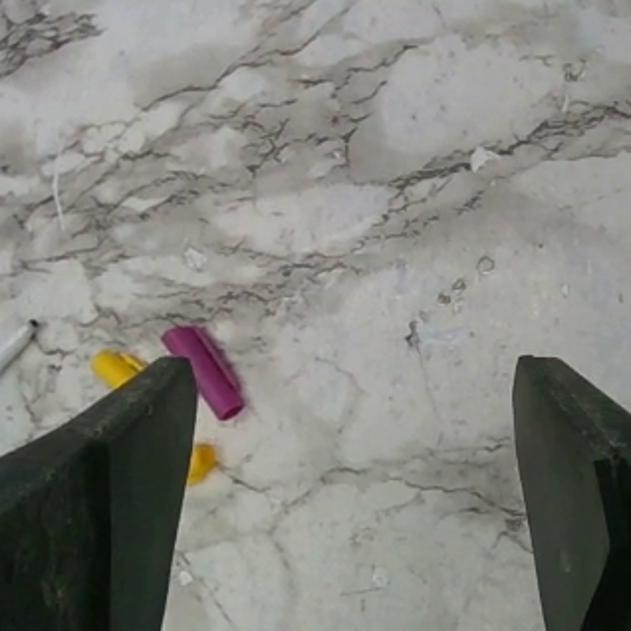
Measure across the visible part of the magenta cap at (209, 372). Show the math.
True size ≈ 4.0 cm
Opposite edges: (177, 328), (238, 412)
Size in the image = √((238 − 177)² + (412 − 328)²) = 104 px
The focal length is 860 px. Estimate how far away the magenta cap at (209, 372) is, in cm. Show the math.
Depth = focal length × true size ÷ size in the image = 860 × 4.0 ÷ 104 = 33.1 cm
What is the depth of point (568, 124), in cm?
28.9
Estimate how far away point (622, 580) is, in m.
0.087
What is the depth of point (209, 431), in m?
0.332
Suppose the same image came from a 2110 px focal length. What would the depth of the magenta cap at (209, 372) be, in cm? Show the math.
Depth = focal length × true size ÷ size in the image = 2110 × 4.0 ÷ 104 = 81.2 cm
